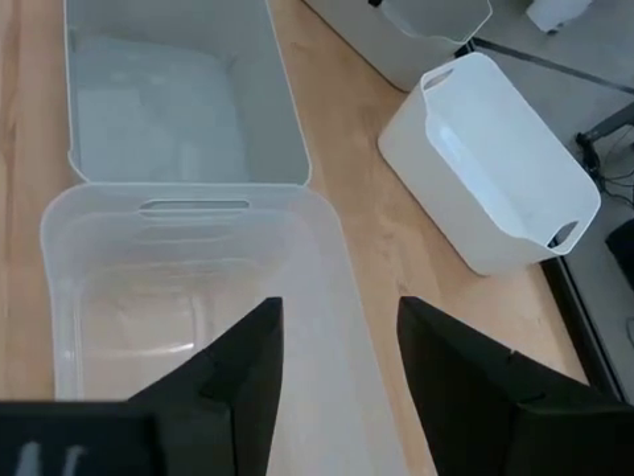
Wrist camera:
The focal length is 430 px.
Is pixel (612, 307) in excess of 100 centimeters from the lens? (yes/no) Yes
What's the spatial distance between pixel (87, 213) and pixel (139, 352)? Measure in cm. Roughly 9.7 centimeters
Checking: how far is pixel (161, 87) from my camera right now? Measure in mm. Roughly 336 millimeters
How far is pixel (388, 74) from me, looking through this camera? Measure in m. Roughly 0.468 meters
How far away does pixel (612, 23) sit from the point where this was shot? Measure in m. Roughly 3.382 meters
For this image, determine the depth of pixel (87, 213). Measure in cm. Roughly 19.4 centimeters
